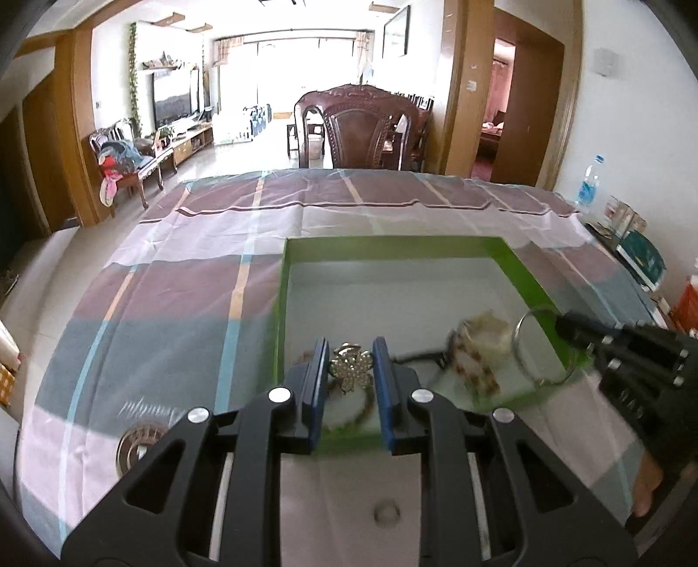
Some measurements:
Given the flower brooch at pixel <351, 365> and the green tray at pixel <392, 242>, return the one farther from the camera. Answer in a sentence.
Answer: When the flower brooch at pixel <351, 365> and the green tray at pixel <392, 242> are compared by camera distance, the farther is the green tray.
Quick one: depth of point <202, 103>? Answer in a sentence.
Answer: From the viewpoint of this photo, point <202, 103> is 378.9 centimetres away.
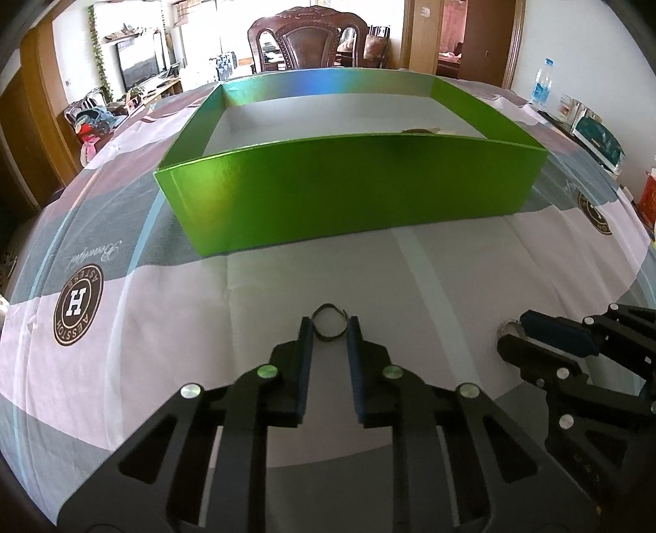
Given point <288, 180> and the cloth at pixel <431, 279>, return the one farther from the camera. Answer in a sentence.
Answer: When point <288, 180> and the cloth at pixel <431, 279> are compared by camera distance, the farther is the cloth at pixel <431, 279>.
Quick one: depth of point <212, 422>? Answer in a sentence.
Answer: From the viewpoint of this photo, point <212, 422> is 6.1 centimetres away.
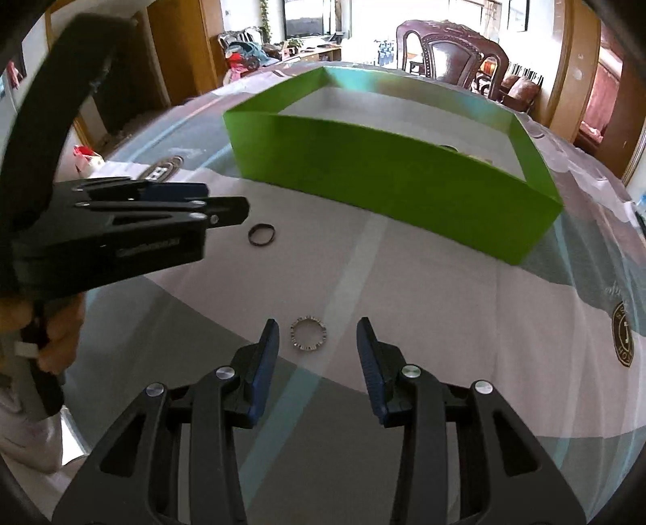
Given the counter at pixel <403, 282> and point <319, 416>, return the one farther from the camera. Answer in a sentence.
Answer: When the counter at pixel <403, 282> and point <319, 416> are compared by camera distance, the farther is the counter at pixel <403, 282>.
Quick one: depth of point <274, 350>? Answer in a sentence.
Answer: From the viewpoint of this photo, point <274, 350> is 10.3 centimetres away.
